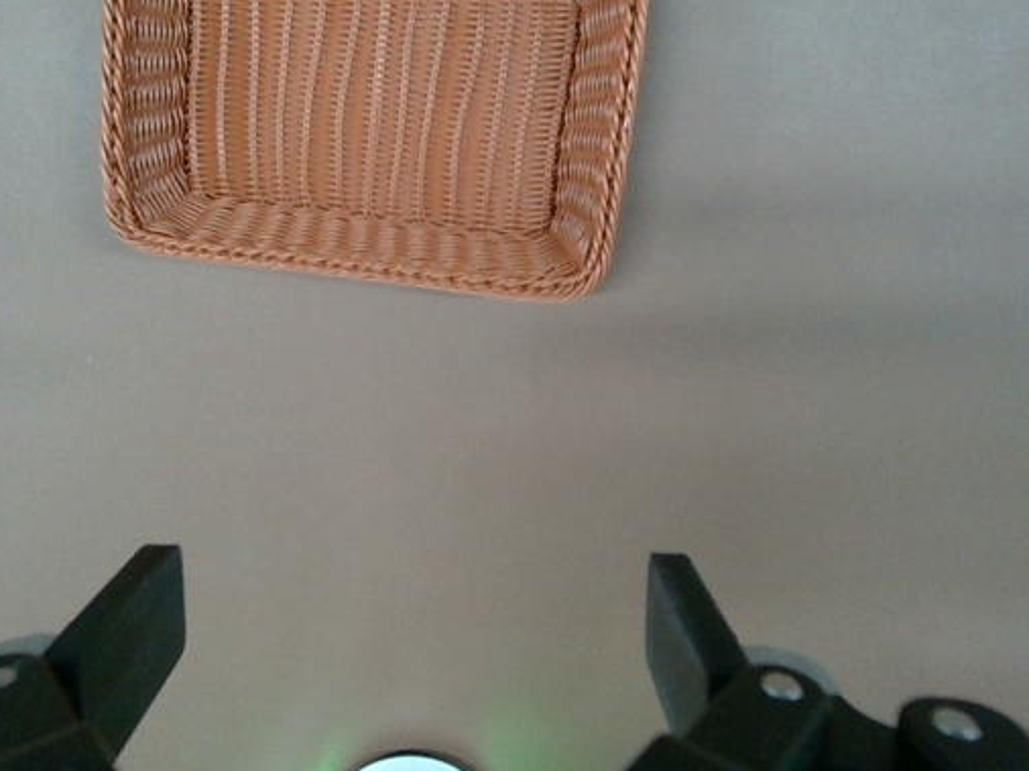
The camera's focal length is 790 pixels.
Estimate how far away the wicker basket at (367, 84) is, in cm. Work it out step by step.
True size ≈ 34.4 cm
Edges: (103, 51), (630, 115)
Size in pixels = √((630 - 103)² + (115 - 51)²) = 531 px
Distance = focal length · true size / size in pixels = 790 · 34.4 / 531 = 51.2 cm
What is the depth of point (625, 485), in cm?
63.6
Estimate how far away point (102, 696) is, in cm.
11.9
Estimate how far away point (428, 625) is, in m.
0.665
